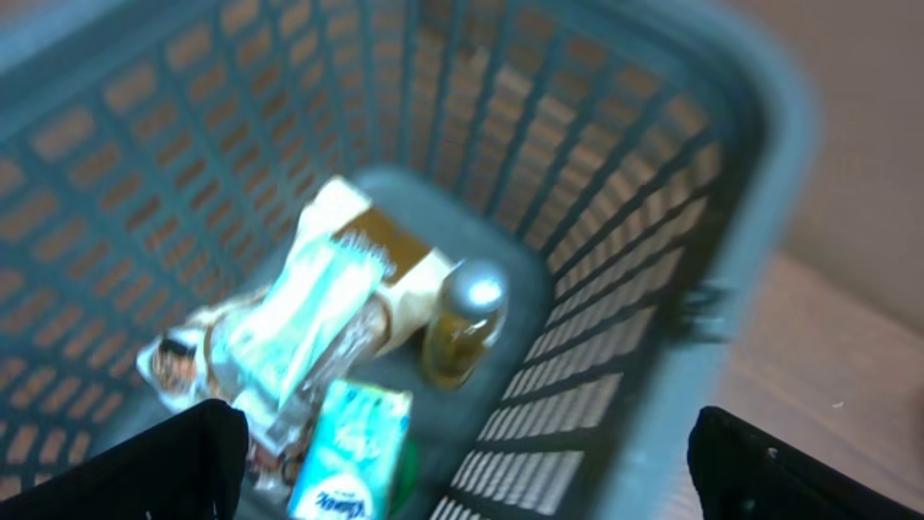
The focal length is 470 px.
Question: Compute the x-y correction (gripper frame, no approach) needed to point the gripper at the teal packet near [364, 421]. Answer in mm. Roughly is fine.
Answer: left by 55 mm and down by 125 mm

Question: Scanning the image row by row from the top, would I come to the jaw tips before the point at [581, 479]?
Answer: yes

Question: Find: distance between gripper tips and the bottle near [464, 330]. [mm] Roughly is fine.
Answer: around 176 mm

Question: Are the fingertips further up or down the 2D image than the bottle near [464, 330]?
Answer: down

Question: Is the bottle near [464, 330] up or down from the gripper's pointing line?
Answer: down

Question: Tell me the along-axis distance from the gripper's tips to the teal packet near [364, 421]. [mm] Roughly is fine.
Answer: around 126 mm

